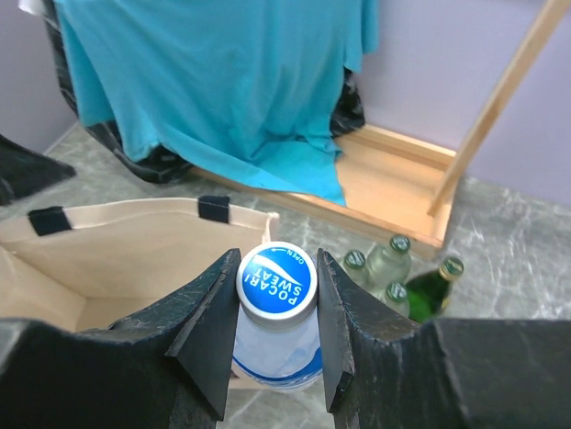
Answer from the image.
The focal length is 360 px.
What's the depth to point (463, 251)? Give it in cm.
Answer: Roughly 66.3 centimeters.
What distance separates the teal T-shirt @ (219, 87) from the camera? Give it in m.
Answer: Roughly 0.581 meters.
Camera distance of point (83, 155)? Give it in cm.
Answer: Roughly 78.6 centimeters.
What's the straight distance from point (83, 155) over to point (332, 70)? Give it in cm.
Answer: Roughly 56.2 centimeters.
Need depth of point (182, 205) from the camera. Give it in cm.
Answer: Roughly 42.5 centimeters.
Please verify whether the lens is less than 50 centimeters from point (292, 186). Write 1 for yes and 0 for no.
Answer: 0
